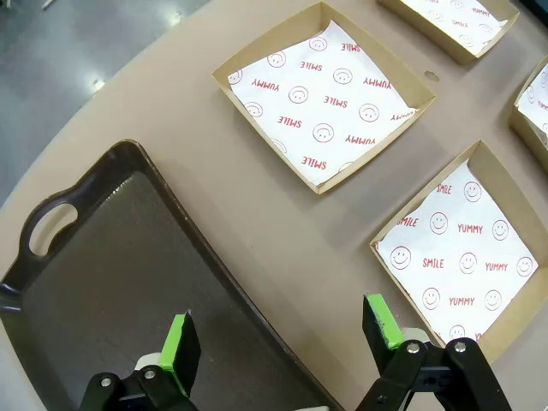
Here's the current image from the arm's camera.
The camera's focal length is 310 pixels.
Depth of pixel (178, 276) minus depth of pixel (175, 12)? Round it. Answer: Just about -105cm.
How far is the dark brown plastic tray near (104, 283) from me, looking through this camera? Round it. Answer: Roughly 26cm.
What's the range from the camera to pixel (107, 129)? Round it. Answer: Its depth is about 29cm.
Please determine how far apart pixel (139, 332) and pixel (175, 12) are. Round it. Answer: approx 158cm
